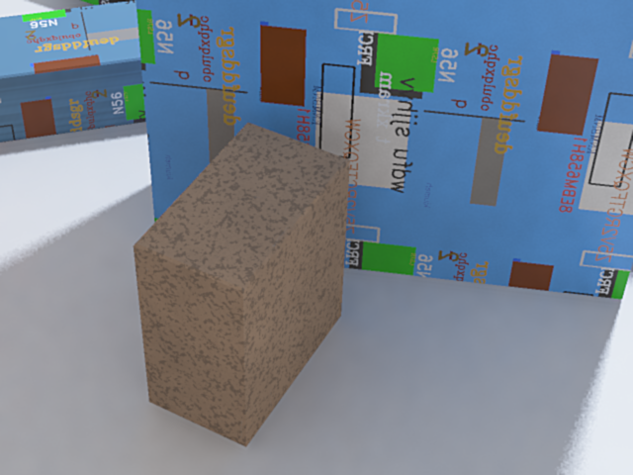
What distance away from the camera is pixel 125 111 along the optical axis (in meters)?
0.578

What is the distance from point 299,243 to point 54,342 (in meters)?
0.116

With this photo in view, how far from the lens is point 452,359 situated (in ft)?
1.611

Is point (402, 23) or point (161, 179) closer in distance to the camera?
point (402, 23)

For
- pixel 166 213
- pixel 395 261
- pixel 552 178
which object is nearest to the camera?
pixel 166 213

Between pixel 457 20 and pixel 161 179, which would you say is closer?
pixel 457 20

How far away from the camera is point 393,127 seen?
18.49 inches

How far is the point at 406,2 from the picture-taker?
43.2cm

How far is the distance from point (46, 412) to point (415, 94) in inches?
6.83

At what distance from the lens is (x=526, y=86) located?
1.474 feet

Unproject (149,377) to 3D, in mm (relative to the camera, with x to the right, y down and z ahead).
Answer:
(-59, 49, 461)

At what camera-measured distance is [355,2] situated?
435mm

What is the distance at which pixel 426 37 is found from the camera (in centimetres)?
44.1

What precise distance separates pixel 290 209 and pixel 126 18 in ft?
0.629

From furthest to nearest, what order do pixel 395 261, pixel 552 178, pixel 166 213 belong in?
pixel 395 261 > pixel 552 178 > pixel 166 213

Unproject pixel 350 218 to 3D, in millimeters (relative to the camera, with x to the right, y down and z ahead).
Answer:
(13, -7, 503)

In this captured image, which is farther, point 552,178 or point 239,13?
point 552,178

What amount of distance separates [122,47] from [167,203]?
0.092 m

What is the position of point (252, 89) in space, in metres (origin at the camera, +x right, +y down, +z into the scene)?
(-0.023, -0.053, 0.466)

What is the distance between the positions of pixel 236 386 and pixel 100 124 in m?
0.187

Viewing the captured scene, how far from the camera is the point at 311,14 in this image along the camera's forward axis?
0.441 m

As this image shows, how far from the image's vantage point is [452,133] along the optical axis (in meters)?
0.468

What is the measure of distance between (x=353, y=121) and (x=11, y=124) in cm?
17.5
